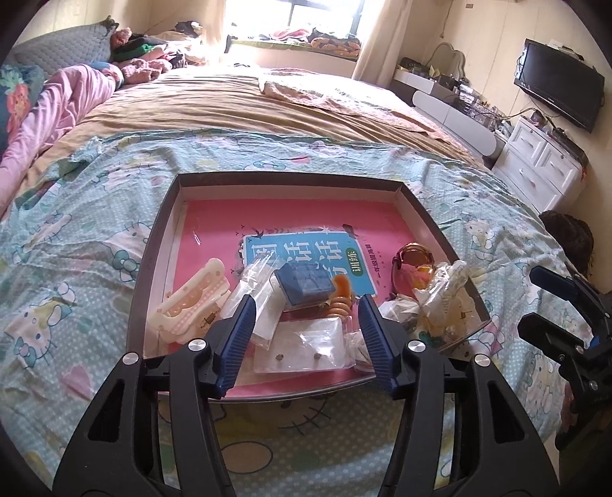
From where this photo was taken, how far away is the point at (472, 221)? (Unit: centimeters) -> 34.5 centimeters
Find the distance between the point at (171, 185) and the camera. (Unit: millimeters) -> 216 millimeters
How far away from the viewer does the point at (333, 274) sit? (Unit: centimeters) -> 22.3 centimeters
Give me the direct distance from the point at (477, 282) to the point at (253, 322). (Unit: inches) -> 11.7 inches
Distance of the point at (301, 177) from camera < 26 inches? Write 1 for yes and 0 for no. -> 1
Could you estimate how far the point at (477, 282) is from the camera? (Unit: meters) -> 0.256 meters
